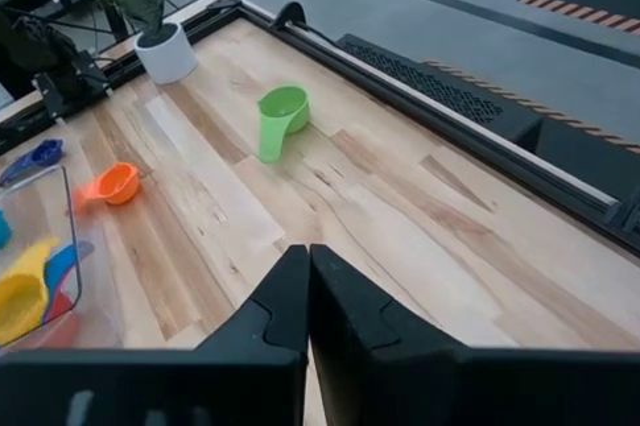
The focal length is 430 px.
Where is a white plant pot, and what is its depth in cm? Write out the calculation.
Pixel: (169, 58)
Opposite edges: (142, 64), (189, 43)
Apparent size = √((189 - 142)² + (64 - 43)²) = 51 px
Actual size ≈ 9.5 cm
Distance = focal length × actual size / apparent size = 430 × 9.5 / 51 = 80.1 cm
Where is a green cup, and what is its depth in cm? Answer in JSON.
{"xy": [283, 104], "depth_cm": 62.7}
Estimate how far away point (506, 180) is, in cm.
47.5
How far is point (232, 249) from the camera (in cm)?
51.7
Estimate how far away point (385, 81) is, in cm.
62.5
